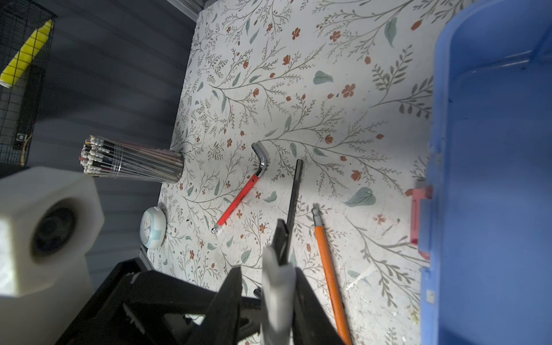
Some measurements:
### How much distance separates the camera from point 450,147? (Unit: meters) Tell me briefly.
The camera is 0.171 meters from point 450,147.

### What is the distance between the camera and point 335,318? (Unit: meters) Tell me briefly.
About 0.211 meters.

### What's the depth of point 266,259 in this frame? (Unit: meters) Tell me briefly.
I'd estimate 0.080 meters.

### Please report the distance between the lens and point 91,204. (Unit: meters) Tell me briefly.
0.090 meters.

